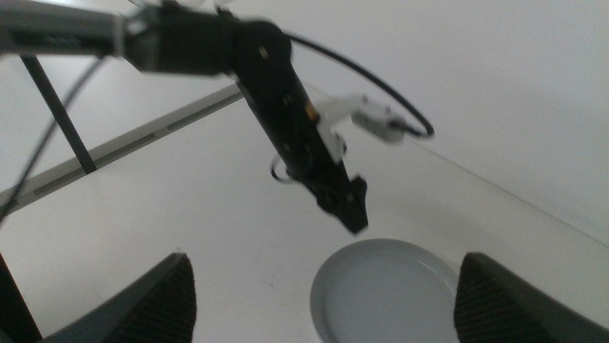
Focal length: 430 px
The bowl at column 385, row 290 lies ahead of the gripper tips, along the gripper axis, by 347 mm.
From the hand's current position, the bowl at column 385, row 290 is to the right.
